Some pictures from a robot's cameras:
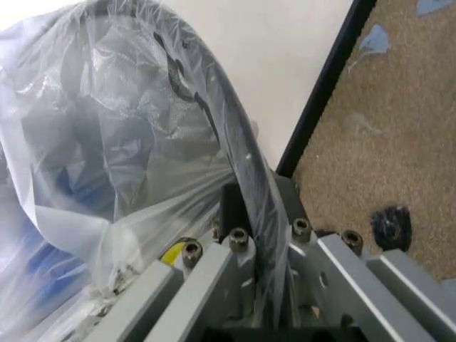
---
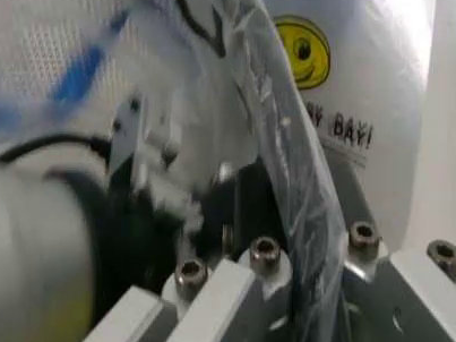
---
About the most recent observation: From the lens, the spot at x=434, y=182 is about 468 millimeters away.
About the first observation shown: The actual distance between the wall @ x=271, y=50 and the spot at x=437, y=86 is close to 263 millimeters.
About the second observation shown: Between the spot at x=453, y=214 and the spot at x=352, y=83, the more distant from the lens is the spot at x=453, y=214.
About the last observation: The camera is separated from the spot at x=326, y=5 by 389 millimeters.
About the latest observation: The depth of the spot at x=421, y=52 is 338 millimeters.
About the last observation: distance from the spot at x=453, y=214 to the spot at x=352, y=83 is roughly 220 millimeters
